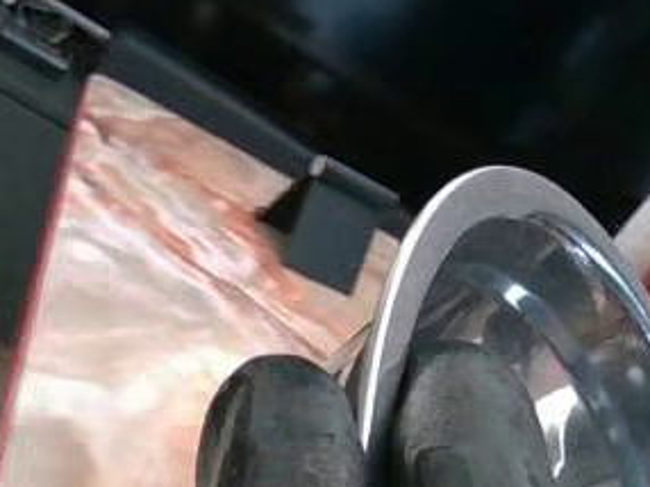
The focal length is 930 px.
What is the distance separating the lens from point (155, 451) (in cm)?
35.5

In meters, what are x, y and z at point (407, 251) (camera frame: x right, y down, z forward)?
(0.010, 0.001, 0.109)

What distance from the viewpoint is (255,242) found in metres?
0.657

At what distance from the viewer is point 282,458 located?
0.235 ft

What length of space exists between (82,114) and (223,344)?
28.3 cm

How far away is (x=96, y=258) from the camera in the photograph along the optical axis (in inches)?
18.83

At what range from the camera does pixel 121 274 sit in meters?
0.477

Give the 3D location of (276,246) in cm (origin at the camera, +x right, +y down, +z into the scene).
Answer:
(-3.6, 0.4, 67.6)

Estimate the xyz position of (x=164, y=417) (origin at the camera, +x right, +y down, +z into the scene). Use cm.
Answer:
(-6.8, 7.4, 38.2)

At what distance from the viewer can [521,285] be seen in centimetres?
17.2

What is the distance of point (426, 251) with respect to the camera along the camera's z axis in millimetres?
113

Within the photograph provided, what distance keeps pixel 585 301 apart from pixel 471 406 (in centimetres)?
10.5

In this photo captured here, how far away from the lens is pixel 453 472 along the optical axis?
7.1 centimetres

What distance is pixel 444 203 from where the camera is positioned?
0.402ft

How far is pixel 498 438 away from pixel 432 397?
11mm
